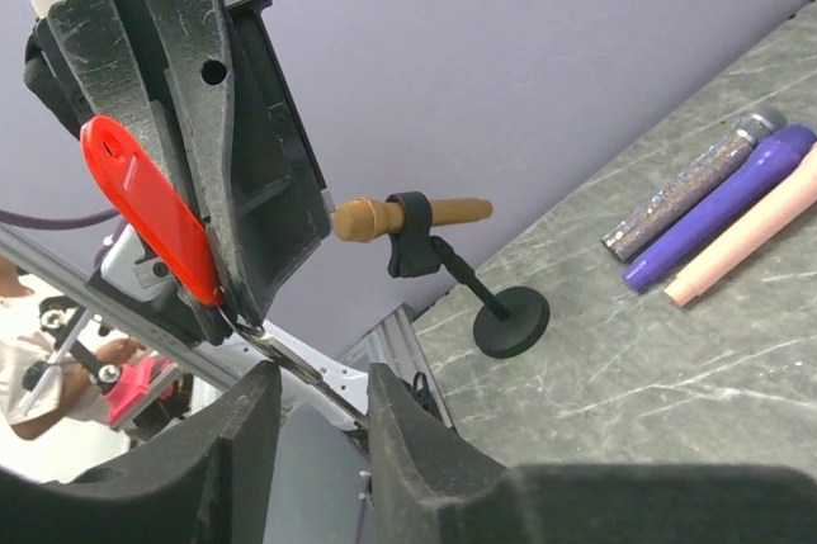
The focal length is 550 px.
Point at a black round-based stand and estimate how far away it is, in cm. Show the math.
Position in the image: (506, 335)
Endpoints: (482, 351), (539, 294)
Apparent span = √((539 - 482)² + (351 - 294)²) = 81 px
Real span ≈ 10.8 cm
Depth = focal length · real span / apparent span = 550 · 10.8 / 81 = 73.3 cm
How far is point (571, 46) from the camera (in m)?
0.747
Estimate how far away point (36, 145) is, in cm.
71.5
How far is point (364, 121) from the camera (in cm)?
75.9
